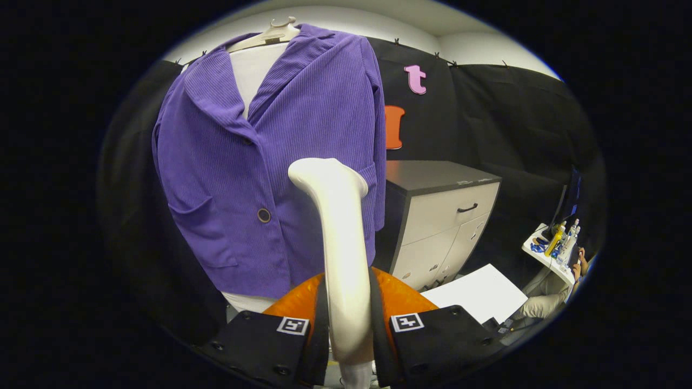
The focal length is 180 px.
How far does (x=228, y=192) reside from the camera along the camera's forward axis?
0.771 ft

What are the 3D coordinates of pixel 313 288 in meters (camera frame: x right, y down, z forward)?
(-0.026, 0.069, 0.107)

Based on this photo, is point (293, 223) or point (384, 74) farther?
point (384, 74)

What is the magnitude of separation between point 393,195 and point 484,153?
117.6 centimetres

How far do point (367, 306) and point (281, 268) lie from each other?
23.0 cm

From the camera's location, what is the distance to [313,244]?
0.967ft

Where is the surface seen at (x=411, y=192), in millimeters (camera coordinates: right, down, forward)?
(126, -23, 355)

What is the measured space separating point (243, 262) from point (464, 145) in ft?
5.055

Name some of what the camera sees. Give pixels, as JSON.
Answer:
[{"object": "pale hanger", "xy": [272, 34]}]

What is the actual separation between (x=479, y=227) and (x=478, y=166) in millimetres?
761

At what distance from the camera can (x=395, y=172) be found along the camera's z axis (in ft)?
1.565

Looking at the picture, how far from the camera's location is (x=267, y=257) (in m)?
0.267

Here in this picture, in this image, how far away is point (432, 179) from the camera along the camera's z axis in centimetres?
43.2

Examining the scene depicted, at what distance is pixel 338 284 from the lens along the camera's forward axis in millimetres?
103

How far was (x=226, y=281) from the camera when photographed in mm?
271

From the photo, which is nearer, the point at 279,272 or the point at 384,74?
the point at 279,272

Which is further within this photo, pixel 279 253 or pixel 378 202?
pixel 378 202

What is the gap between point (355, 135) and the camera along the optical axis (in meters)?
0.275
